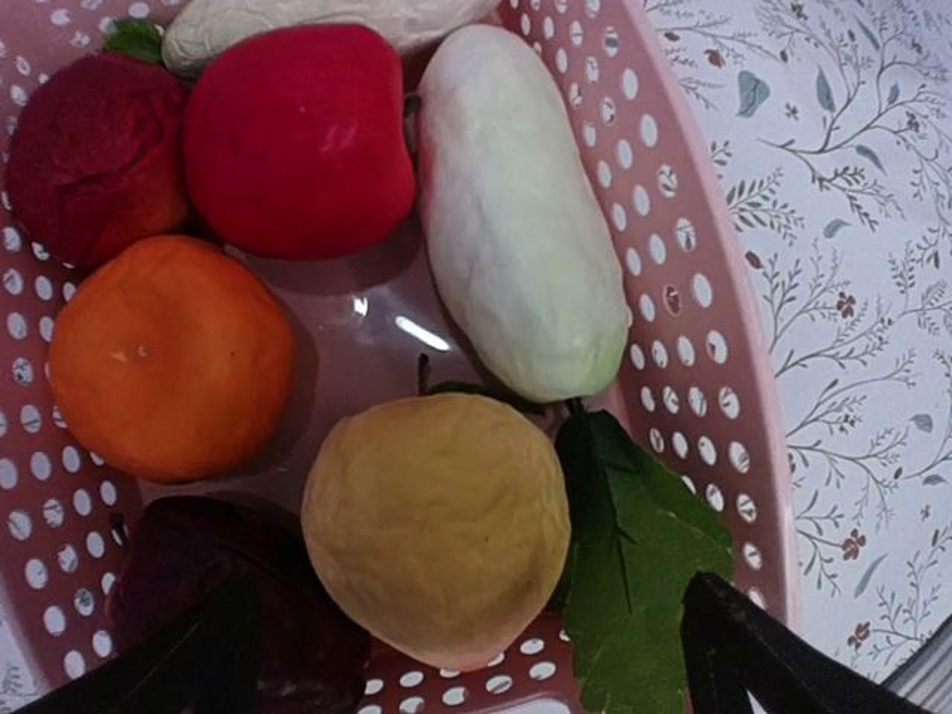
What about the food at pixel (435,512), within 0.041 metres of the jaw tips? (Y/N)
Y

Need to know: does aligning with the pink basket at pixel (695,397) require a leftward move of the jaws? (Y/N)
N

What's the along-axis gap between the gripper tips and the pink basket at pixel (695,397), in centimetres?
5.3

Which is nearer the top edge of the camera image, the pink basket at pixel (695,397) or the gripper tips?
the pink basket at pixel (695,397)

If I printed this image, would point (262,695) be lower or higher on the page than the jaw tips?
lower

